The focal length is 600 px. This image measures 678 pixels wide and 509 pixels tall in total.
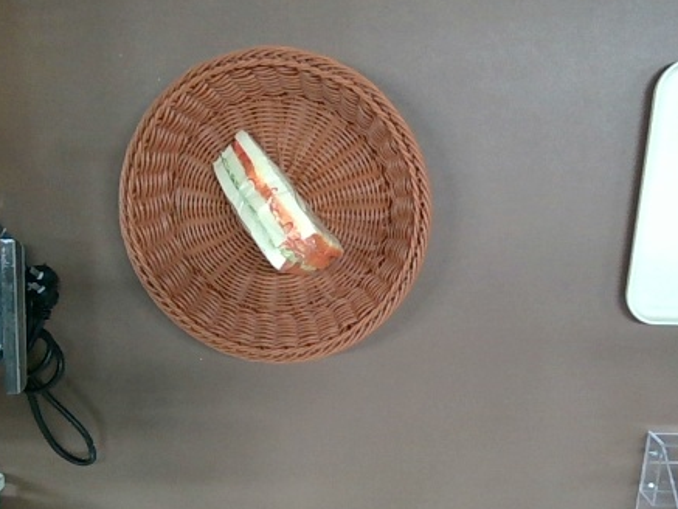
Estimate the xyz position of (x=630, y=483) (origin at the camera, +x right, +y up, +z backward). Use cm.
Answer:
(33.7, -26.4, -66.4)

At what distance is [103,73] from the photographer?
0.610 m

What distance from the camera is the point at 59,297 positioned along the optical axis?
651mm

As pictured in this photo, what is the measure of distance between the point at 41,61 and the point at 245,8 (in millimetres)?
208

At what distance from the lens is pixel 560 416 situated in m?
0.653

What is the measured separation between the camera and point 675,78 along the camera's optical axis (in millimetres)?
585

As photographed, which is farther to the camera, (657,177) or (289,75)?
(657,177)

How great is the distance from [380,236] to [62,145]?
0.334 meters

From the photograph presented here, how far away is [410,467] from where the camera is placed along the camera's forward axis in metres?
0.670

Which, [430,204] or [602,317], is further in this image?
[602,317]

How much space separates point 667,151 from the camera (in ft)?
1.959

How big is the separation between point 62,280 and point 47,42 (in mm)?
236

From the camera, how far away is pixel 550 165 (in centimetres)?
60.7

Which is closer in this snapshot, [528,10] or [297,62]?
[297,62]

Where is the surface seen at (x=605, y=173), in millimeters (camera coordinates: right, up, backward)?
(270, 82, -606)

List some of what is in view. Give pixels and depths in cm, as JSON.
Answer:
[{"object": "sandwich", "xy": [275, 204], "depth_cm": 52.0}, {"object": "basket", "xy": [174, 275], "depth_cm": 60.7}]

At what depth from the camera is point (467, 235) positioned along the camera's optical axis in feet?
2.040

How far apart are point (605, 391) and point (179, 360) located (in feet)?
1.548
